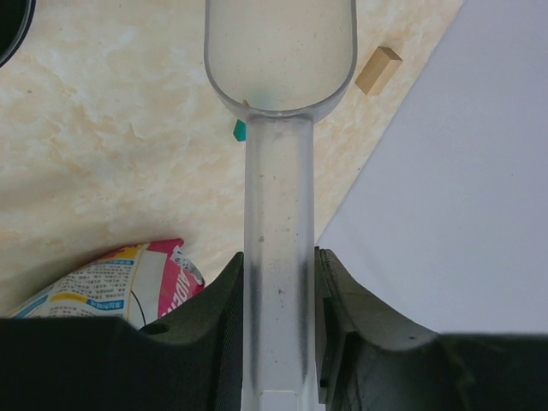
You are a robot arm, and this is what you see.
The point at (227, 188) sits 49.3cm from the camera.
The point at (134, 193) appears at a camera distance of 39.7cm.
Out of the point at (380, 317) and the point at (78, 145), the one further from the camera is the point at (78, 145).
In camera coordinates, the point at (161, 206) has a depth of 44.4cm.
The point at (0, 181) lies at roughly 29.7cm from the camera.
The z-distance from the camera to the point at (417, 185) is 59.1cm.
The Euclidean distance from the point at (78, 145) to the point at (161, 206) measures 14.7cm.
